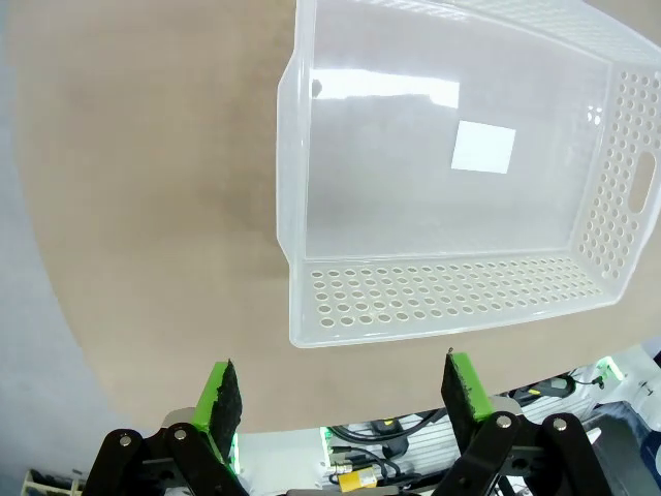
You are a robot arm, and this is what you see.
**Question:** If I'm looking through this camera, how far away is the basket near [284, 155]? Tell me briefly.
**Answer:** Estimated at 0.157m.

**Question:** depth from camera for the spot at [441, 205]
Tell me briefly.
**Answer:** 0.266m, roughly.

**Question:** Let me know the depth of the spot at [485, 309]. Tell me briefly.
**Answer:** 0.242m or so.

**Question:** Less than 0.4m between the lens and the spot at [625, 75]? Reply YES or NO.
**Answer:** YES

